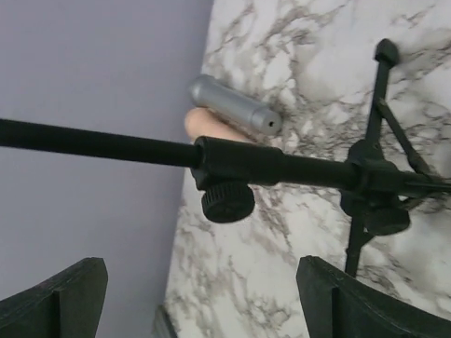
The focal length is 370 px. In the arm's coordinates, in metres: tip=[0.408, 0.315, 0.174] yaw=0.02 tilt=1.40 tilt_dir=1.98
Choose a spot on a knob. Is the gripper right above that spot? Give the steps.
Knob: pixel (227, 203)
Spot straight below the gripper: (447, 277)
Offset right in the picture ≈ 0.010 m (as if seen from straight overhead; perspective puts the point's pixel left of the landing spot)
Offset up in the picture ≈ 0.024 m
Picture right, in the arm's axes = (cos(yaw), sin(yaw)) = (cos(0.02), sin(0.02)) = (1.000, 0.020)
Picture up, in the arm's axes = (-sin(yaw), cos(yaw)) = (-0.020, 1.000)
Move = offset right · picture right + offset up · picture up = 0.010 · (1.000, 0.020) + 0.024 · (-0.020, 1.000) = (0.010, 0.024) m
New position = tip + move = (0.408, 0.315) + (0.010, 0.024) = (0.418, 0.339) m
Length of the move = √(0.010² + 0.024²) = 0.026 m
Lined up (within 0.02 m)? 0.026 ≥ 0.02, so no
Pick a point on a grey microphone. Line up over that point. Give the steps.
Grey microphone: pixel (252, 114)
Spot straight below the gripper: (447, 277)
Offset right in the picture ≈ -0.161 m
Offset up in the picture ≈ 0.189 m
Picture right, in the arm's axes = (cos(yaw), sin(yaw)) = (cos(0.02), sin(0.02)) = (1.000, 0.020)
Picture up, in the arm's axes = (-sin(yaw), cos(yaw)) = (-0.020, 1.000)
Move = offset right · picture right + offset up · picture up = -0.161 · (1.000, 0.020) + 0.189 · (-0.020, 1.000) = (-0.165, 0.186) m
New position = tip + move = (0.408, 0.315) + (-0.165, 0.186) = (0.243, 0.501) m
Length of the move = √((-0.165)² + 0.186²) = 0.249 m
Lined up before the move (within 0.02 m)? 0.249 ≥ 0.02, so no
